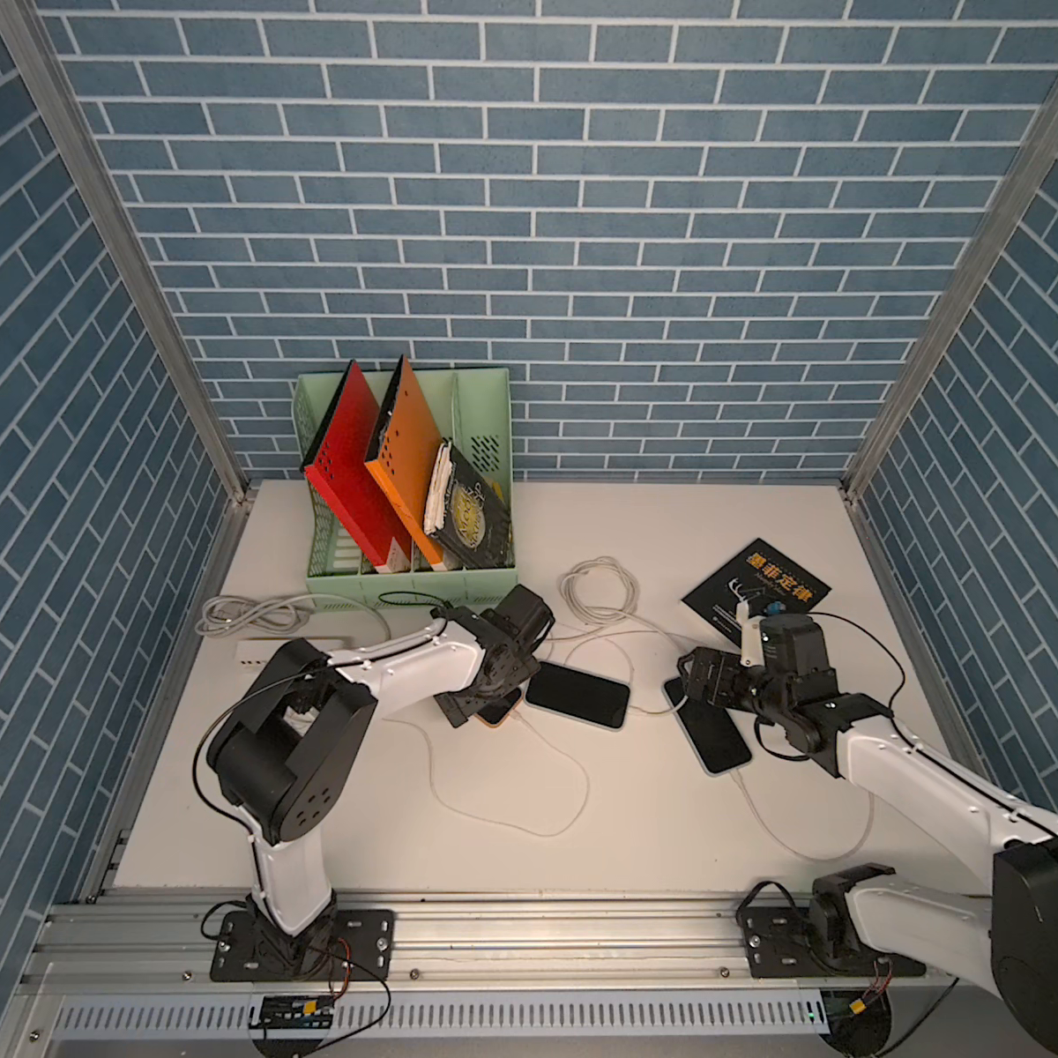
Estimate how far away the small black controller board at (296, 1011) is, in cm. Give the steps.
Actual size ≈ 8.2 cm
Endpoints: (260, 1011), (332, 1011)
Size in pixels = 332 − 260 = 72 px
Focal length ≈ 650 px
Depth = focal length × actual size ÷ size in pixels = 650 × 8.2 ÷ 72 = 74.0 cm
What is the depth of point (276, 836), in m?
0.48
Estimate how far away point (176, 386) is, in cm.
105.9
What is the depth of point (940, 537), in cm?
104.2
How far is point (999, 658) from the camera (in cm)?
91.0
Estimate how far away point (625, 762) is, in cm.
91.8
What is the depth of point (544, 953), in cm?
75.3
